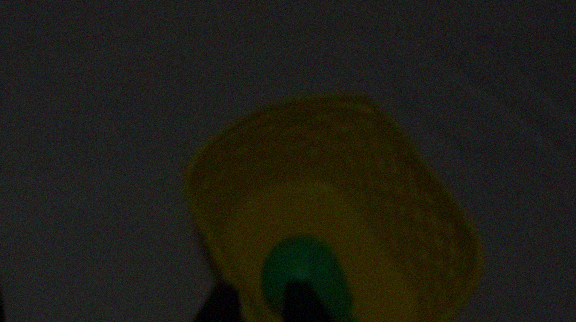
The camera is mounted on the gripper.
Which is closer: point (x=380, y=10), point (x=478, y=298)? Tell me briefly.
Should be point (x=478, y=298).
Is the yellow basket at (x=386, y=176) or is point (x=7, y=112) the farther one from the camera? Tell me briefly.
That's point (x=7, y=112).
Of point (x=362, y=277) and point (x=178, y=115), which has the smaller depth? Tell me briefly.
The closer one is point (x=362, y=277).
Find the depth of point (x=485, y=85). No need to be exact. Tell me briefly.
I'd say 0.61 metres.
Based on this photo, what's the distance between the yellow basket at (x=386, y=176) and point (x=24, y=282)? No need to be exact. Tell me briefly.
The distance is about 0.33 metres.
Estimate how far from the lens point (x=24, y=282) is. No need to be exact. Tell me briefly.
Close to 0.44 metres.
